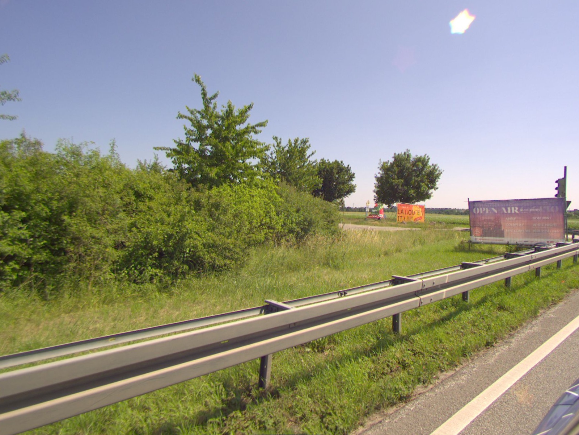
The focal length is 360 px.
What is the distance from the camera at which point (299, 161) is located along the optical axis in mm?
22945

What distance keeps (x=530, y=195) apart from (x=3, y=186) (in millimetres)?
16334

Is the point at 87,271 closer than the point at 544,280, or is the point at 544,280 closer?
the point at 87,271

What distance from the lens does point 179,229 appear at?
7.56 metres

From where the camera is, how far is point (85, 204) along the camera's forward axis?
261 inches

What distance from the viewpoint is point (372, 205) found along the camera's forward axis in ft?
166

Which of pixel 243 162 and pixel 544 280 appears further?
pixel 243 162

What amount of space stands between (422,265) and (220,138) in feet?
27.6

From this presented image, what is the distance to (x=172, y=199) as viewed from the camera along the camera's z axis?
8607 mm

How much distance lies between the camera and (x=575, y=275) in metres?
8.48

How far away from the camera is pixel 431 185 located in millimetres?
56533

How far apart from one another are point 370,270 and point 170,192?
588 cm

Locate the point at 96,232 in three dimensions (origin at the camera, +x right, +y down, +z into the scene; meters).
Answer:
(-3.75, 0.28, 6.99)

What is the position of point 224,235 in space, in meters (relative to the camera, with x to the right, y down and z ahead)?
(-1.51, 0.41, 8.38)

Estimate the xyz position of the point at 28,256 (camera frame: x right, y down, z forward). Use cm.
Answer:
(-453, 65, 623)

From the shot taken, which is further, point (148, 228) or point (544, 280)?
point (544, 280)

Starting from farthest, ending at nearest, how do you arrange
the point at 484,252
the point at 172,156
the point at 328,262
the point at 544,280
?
the point at 484,252
the point at 172,156
the point at 328,262
the point at 544,280

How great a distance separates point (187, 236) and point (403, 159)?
5465 cm

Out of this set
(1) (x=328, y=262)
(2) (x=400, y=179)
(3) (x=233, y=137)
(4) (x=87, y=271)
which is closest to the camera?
(4) (x=87, y=271)

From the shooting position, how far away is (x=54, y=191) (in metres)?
7.00

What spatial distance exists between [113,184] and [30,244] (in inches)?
83.7

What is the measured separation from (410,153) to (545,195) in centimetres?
4638

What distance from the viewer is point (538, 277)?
7.90m
